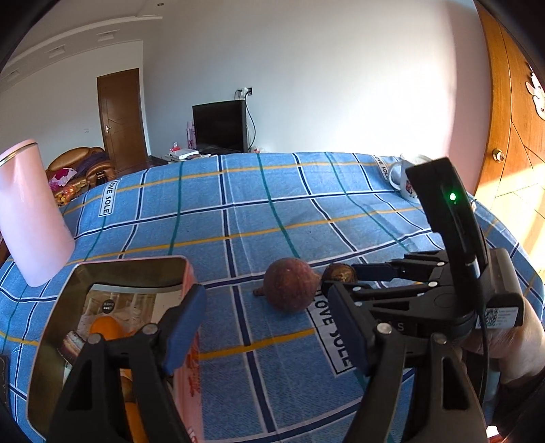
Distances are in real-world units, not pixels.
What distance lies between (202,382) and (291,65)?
1.604 m

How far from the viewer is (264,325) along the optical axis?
17.1cm

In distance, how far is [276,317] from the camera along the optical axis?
0.179m

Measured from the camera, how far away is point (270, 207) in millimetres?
343

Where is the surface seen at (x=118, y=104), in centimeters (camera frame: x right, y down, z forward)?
(-280.7, -244.8, 262.3)

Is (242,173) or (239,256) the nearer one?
(239,256)

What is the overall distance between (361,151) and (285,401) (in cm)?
128.6

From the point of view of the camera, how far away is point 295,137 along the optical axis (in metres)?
1.372

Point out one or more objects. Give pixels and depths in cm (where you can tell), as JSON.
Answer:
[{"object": "tin", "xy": [112, 272], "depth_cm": 18.1}, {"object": "wooden door", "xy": [511, 136]}]

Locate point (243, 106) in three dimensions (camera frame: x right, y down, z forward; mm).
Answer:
(-171, -941, 1339)

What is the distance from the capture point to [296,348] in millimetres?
152

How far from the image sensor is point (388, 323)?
0.315ft

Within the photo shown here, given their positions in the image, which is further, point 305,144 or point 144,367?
point 305,144

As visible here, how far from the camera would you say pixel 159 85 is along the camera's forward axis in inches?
93.28

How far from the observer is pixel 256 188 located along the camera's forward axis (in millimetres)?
365

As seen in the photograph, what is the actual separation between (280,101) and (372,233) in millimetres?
1394

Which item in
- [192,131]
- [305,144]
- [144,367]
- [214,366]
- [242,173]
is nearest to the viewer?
[144,367]

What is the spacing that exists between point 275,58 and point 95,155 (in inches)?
117.92
